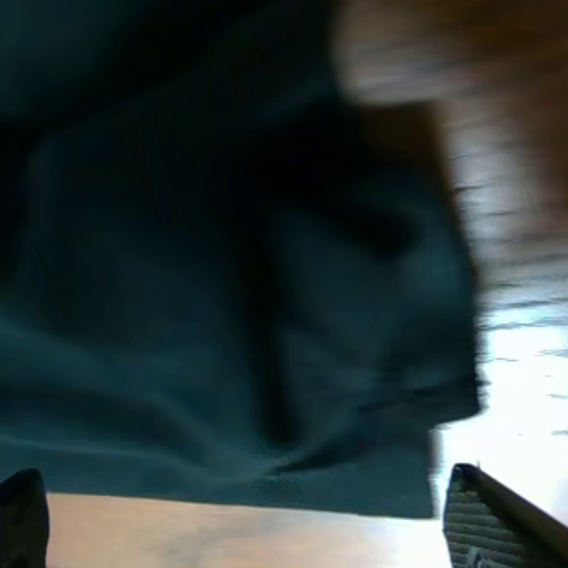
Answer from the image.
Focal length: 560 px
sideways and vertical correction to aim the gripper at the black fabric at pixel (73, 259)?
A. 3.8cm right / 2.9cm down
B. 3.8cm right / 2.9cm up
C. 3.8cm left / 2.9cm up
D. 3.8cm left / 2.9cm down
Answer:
C.
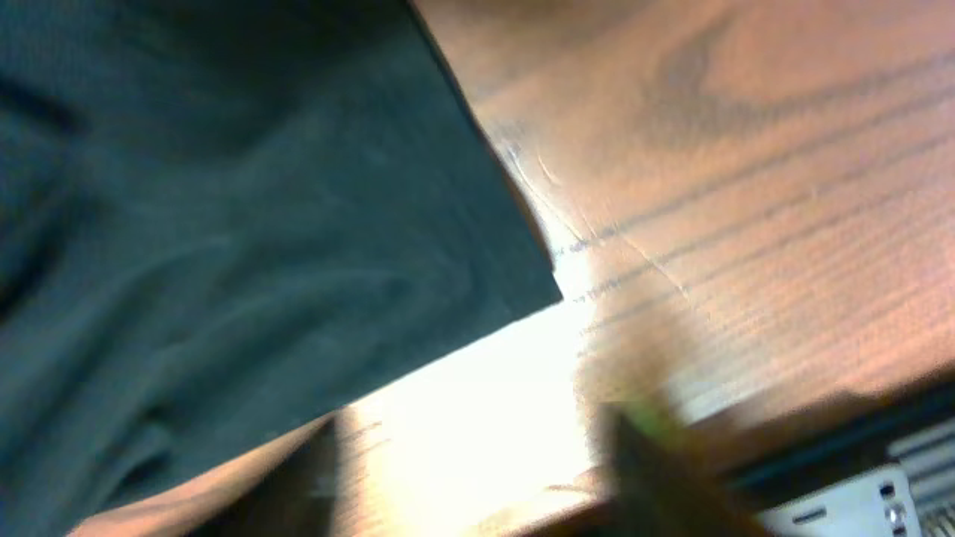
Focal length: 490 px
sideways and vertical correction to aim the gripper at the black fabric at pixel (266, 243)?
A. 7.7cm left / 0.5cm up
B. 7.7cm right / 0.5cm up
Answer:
A.
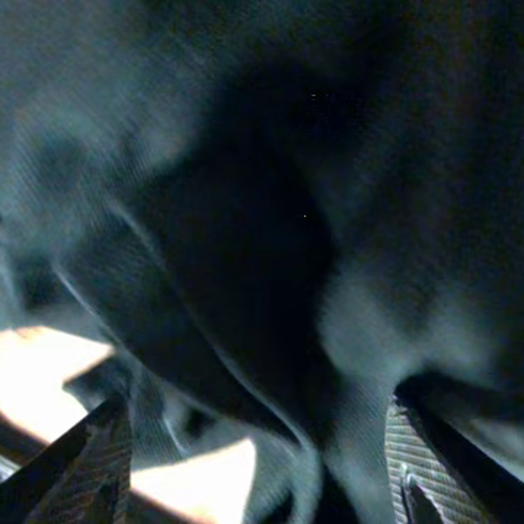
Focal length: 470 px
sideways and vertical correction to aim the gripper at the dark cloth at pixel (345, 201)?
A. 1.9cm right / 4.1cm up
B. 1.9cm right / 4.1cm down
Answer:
A.
